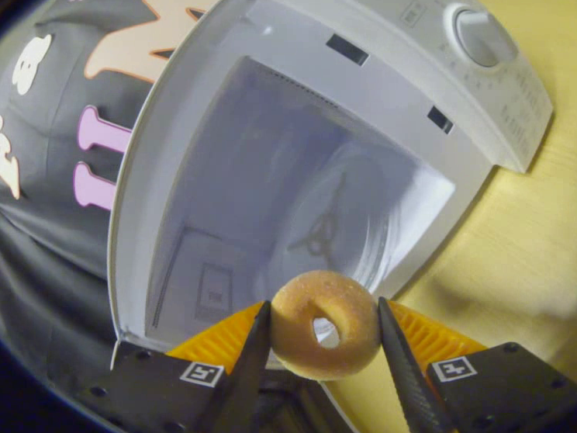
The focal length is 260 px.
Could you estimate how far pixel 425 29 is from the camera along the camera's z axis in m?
0.067

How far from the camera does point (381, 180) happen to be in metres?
0.243

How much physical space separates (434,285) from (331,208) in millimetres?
165

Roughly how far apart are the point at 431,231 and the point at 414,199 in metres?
0.038

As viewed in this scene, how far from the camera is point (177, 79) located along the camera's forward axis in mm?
94

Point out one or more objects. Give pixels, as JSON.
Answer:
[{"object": "open white microwave", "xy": [367, 1]}, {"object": "yellow table", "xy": [561, 242]}, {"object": "sugared doughnut", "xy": [326, 323]}]

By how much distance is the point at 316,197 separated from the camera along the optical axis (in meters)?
0.350

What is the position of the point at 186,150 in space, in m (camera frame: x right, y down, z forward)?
(-0.053, -0.037, 0.115)

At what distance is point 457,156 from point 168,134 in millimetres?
181

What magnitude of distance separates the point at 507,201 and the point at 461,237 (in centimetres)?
5.8

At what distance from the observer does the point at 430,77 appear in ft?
0.304

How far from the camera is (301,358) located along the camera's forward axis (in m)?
0.110

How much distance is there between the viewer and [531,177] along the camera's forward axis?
128 mm

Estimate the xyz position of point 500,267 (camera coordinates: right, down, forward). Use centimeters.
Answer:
(16.5, 5.0, 13.9)

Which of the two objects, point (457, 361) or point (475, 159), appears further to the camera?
point (475, 159)

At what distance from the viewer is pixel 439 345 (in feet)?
0.259

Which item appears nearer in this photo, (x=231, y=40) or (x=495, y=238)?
(x=231, y=40)

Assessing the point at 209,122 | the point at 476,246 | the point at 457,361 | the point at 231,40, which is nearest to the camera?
the point at 457,361
